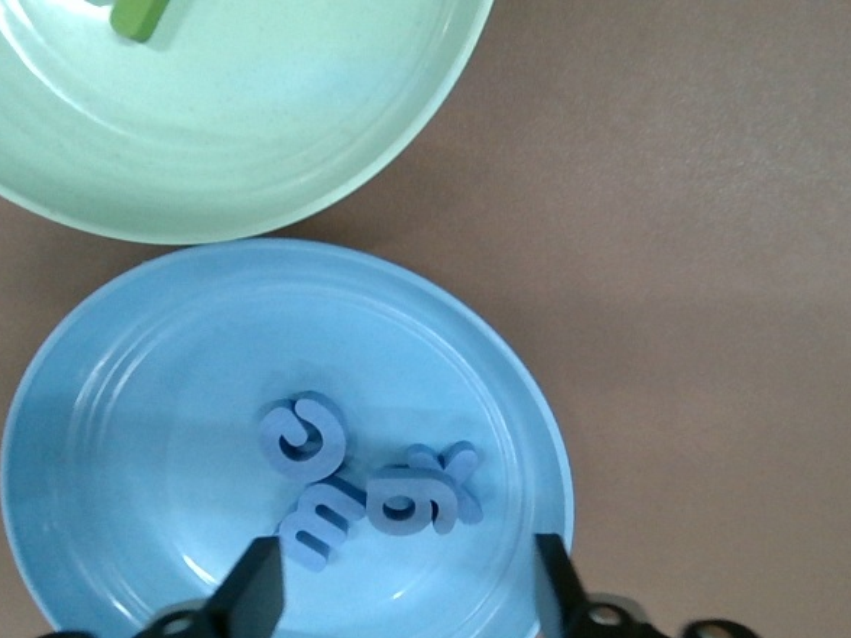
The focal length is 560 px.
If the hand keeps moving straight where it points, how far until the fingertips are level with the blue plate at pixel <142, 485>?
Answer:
51 millimeters
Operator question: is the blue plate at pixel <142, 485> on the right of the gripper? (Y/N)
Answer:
N
